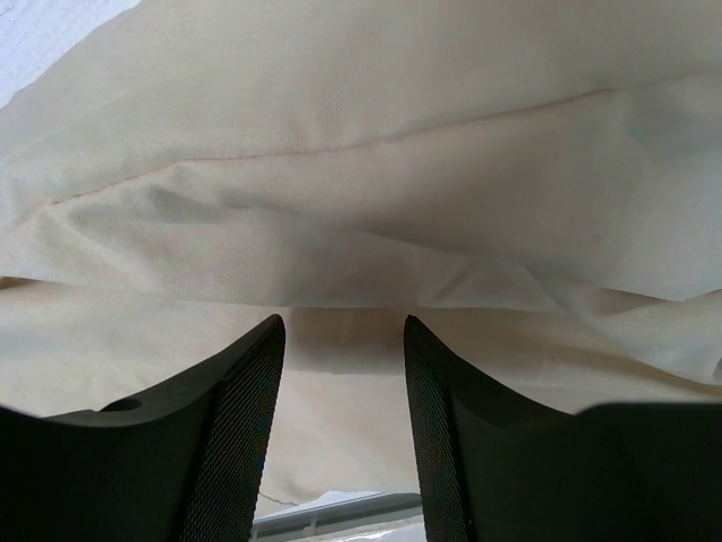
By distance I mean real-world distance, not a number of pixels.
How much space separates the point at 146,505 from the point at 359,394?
0.143 m

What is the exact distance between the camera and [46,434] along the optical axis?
0.135 feet

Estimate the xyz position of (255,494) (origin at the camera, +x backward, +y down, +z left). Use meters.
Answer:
(-0.116, 0.057, 0.028)

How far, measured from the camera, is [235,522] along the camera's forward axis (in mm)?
95

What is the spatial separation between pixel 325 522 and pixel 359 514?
2.9cm

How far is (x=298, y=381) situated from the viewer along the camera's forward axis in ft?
0.648

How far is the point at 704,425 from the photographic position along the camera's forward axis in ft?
0.107

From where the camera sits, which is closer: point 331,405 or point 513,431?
point 513,431

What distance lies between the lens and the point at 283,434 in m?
0.226

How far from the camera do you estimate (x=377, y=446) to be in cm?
22.1

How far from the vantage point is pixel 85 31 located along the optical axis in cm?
12.6

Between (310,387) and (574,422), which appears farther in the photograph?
(310,387)

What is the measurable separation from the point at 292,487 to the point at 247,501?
0.552 feet

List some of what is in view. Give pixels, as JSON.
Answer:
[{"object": "cloth", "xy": [362, 169]}]

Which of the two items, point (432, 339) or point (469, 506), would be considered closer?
point (469, 506)

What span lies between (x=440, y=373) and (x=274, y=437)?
15.9 centimetres

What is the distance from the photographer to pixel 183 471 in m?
0.067

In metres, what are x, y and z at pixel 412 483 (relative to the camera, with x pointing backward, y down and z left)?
(-0.237, 0.111, -0.027)
